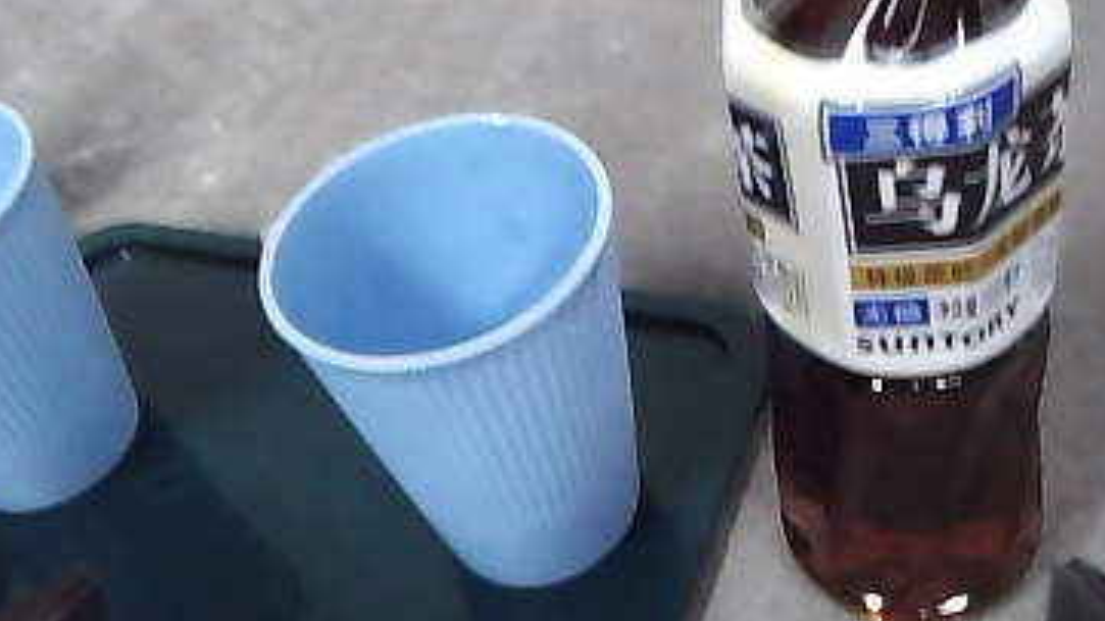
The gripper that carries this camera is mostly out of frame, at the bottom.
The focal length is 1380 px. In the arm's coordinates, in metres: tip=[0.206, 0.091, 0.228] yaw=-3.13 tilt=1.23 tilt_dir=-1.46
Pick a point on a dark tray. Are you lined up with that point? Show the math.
Dark tray: at (289, 604)
Going straight down, the gripper lands: below the picture
Error right in the picture ≈ -0.128 m
Error up in the picture ≈ 0.149 m
Picture right, in the arm's axes = (cos(yaw), sin(yaw)) = (cos(-3.13), sin(-3.13)) = (-1.000, -0.012)
Picture up, in the arm's axes = (-sin(yaw), cos(yaw)) = (0.012, -1.000)
Move = error right × picture right + error up × picture up = -0.128 × (-1.000, -0.012) + 0.149 × (0.012, -1.000) = (0.130, -0.147) m
Goal = tip + move = (0.206, 0.091) + (0.130, -0.147) = (0.336, -0.056) m
Length of the move = √(0.130² + (-0.147)²) = 0.196 m
Lined up (within 0.02 m)? 0.196 ≥ 0.02, so no
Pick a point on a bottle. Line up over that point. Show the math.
Bottle: at (895, 47)
Going straight down, the gripper lands: below the picture
Error right in the picture ≈ 0.045 m
Error up in the picture ≈ 0.119 m
Picture right, in the arm's axes = (cos(yaw), sin(yaw)) = (cos(-3.13), sin(-3.13)) = (-1.000, -0.012)
Picture up, in the arm's axes = (-sin(yaw), cos(yaw)) = (0.012, -1.000)
Move = error right × picture right + error up × picture up = 0.045 × (-1.000, -0.012) + 0.119 × (0.012, -1.000) = (-0.044, -0.120) m
Goal = tip + move = (0.206, 0.091) + (-0.044, -0.120) = (0.162, -0.029) m
Length of the move = √((-0.044)² + (-0.120)²) = 0.128 m
Lined up before moving (within 0.02 m)? 0.128 ≥ 0.02, so no
